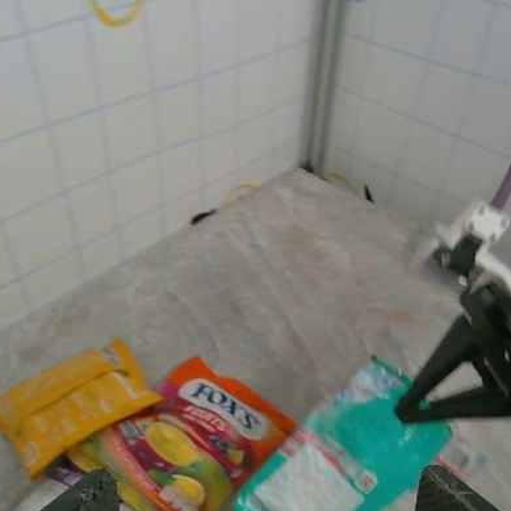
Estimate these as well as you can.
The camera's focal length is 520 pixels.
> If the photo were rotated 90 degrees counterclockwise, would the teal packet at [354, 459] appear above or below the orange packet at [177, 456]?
above
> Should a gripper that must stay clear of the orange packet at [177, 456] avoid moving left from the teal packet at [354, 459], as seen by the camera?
yes
